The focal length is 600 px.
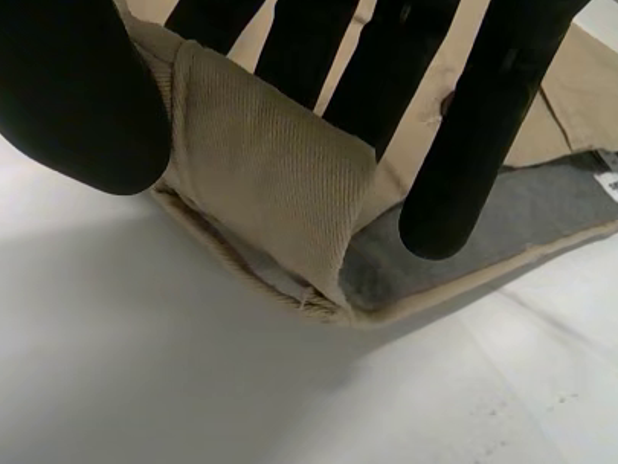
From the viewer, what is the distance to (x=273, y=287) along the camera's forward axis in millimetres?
168

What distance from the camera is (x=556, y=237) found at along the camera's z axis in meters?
0.254

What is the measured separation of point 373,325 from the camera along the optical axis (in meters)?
0.179

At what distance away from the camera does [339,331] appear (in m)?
0.172
